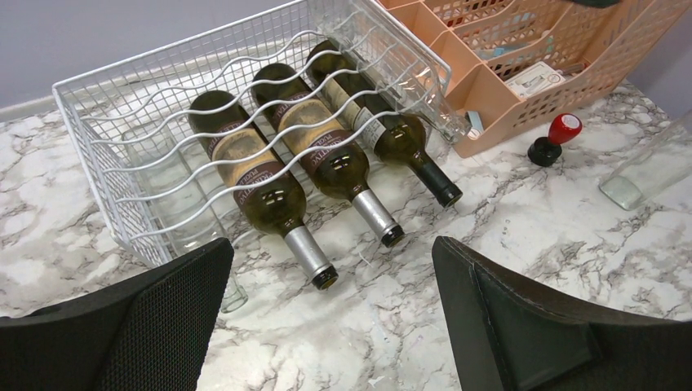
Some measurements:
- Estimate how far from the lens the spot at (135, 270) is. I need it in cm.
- 41.4 centimeters
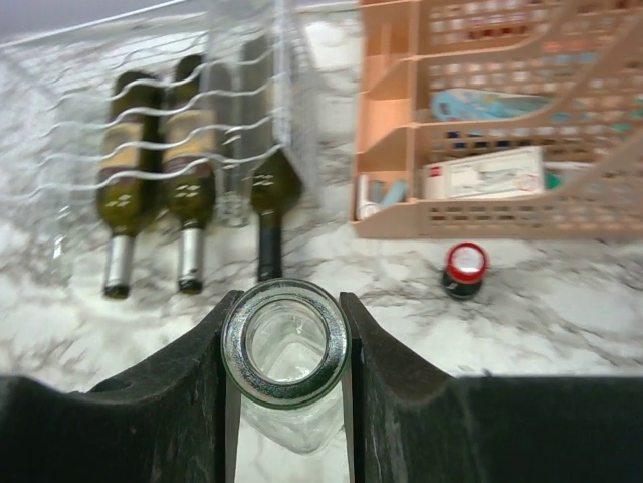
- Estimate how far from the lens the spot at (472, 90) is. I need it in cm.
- 46.9 centimeters
